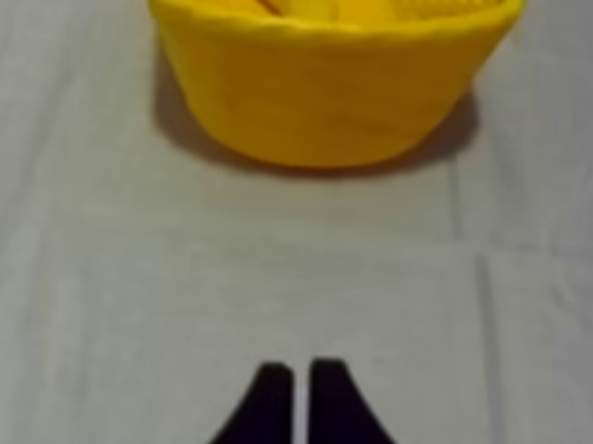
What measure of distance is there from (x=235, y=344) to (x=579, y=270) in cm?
18.0

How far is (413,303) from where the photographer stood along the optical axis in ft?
1.078

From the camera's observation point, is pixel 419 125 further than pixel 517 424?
Yes

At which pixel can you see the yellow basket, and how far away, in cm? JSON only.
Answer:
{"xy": [328, 75], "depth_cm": 30.0}

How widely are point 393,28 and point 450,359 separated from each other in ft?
0.479

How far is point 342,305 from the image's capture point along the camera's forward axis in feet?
1.063

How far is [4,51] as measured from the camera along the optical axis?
1.309 ft

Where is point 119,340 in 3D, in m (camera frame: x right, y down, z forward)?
(-0.075, 0.050, 0.299)

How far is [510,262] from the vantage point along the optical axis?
35.0 centimetres

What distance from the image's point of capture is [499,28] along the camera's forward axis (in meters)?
0.302

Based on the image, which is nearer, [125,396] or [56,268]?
[125,396]

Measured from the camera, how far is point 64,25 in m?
0.418

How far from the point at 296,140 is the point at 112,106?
0.110 meters

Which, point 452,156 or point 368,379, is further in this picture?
point 452,156

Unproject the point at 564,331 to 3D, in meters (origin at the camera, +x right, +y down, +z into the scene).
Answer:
(0.129, 0.052, 0.329)

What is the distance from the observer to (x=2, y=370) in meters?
0.283

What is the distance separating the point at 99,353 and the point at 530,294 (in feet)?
0.669

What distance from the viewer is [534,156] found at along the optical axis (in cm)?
39.7
